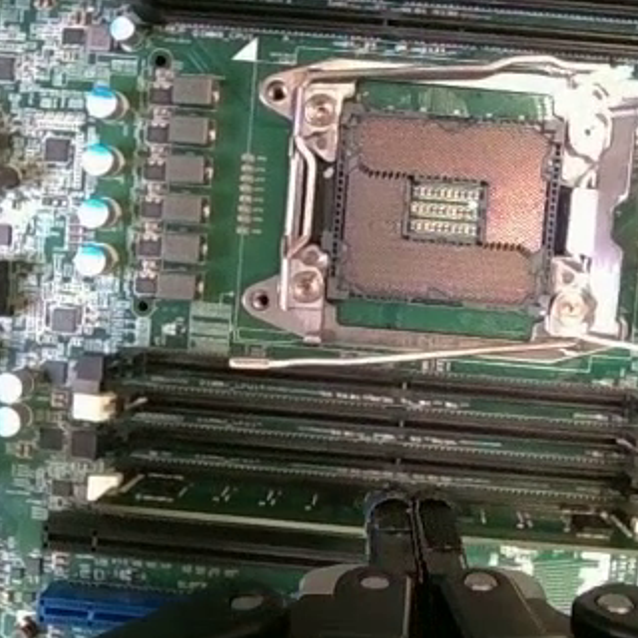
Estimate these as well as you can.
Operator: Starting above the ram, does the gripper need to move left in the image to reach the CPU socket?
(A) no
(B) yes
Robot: (A)
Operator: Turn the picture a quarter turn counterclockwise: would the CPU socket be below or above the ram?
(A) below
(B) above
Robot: (B)
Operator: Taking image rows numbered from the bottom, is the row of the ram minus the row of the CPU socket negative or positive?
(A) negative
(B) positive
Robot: (A)
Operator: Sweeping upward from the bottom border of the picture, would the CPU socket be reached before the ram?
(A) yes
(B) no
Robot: (B)
